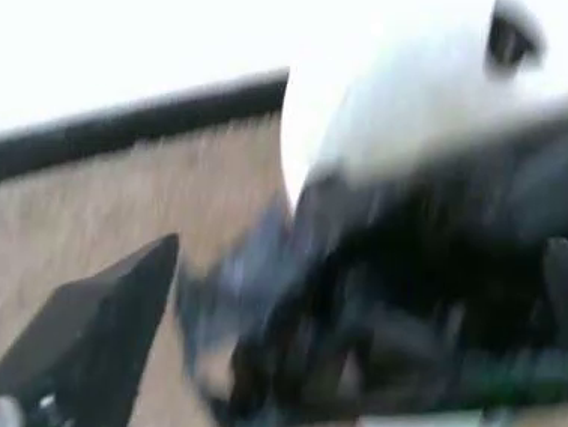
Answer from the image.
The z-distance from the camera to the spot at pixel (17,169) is 25 in.
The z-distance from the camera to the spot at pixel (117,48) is 22 in.
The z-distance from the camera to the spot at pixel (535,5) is 15 in.
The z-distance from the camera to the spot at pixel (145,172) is 25 in.
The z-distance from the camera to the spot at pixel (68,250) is 23 in.
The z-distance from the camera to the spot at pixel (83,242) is 24 in.
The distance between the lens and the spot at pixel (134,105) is 24 in.
